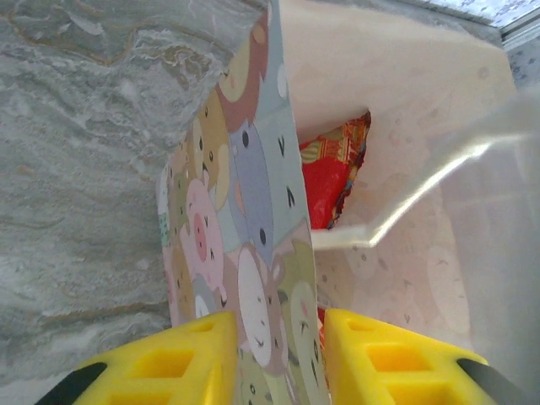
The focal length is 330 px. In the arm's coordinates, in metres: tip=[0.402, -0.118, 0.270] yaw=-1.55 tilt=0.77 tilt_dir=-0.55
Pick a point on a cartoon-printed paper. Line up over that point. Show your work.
Cartoon-printed paper: pixel (259, 252)
Spot straight below the gripper: (156, 283)
Offset right in the image ≈ 0.002 m
Offset up in the image ≈ 0.022 m
Image right, in the arm's axes = (cos(yaw), sin(yaw)) = (cos(-1.55), sin(-1.55)) = (0.021, -1.000)
Image up, in the arm's axes = (-sin(yaw), cos(yaw)) = (1.000, 0.021)
Move = offset right × image right + offset up × image up = 0.002 × (0.021, -1.000) + 0.022 × (1.000, 0.021) = (0.022, -0.002) m
Goal = tip + move = (0.402, -0.118) + (0.022, -0.002) = (0.424, -0.120) m
Length of the move = √(0.022² + (-0.002)²) = 0.022 m
Already lined up (within 0.02 m)? 0.022 ≥ 0.02, so no
